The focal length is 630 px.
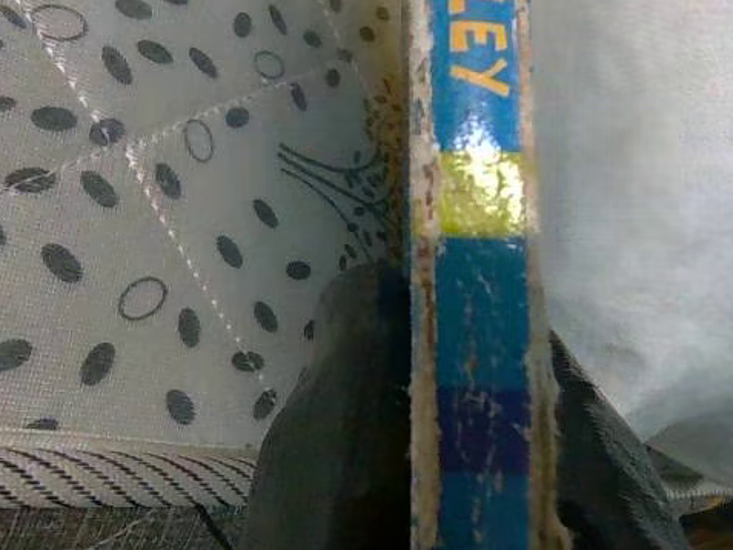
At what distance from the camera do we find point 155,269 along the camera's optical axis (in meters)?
0.126

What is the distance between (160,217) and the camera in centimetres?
12.9

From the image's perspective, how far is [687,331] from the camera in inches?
6.34

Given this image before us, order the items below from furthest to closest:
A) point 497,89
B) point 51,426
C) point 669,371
point 669,371 → point 51,426 → point 497,89

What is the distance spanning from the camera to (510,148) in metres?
0.061

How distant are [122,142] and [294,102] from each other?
1.95 inches

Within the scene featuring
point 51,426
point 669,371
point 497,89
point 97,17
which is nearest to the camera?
point 497,89

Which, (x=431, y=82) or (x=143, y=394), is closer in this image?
(x=431, y=82)

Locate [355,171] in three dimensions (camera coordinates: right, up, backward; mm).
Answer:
(-3, 29, -173)

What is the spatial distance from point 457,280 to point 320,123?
11.7 centimetres

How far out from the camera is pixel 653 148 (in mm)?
171

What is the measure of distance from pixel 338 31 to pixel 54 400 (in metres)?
0.126

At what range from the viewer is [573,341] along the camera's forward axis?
0.568 ft

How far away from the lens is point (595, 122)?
183 mm

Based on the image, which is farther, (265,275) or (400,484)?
(265,275)

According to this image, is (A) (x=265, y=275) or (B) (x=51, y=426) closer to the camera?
(B) (x=51, y=426)

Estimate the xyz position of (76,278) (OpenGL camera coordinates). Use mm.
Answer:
(-53, -1, -115)

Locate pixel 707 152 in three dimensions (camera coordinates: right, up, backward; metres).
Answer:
(0.091, 0.033, -0.163)

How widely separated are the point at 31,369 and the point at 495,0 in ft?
0.307

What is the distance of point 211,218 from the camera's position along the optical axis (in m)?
0.137

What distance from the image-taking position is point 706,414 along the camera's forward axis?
0.162m

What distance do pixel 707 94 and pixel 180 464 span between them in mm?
161

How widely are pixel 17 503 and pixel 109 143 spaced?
6.7 centimetres
